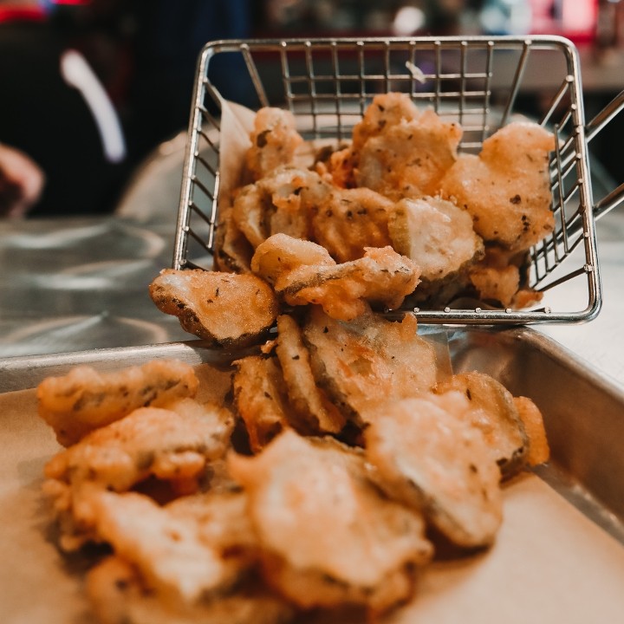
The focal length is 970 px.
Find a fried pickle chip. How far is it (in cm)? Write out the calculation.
Location: (328, 519)
Endpoints: (230, 455), (411, 590)
Apparent size = sqrt((411 - 230)^2 + (590 - 455)^2) = 226 px
Physical size: about 5.0 cm
Distance = focal length * physical size / apparent size = 970 * 5.0 / 226 = 21.5 cm
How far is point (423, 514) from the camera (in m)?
0.225
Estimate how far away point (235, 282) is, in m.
0.288
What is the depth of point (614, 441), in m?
0.264
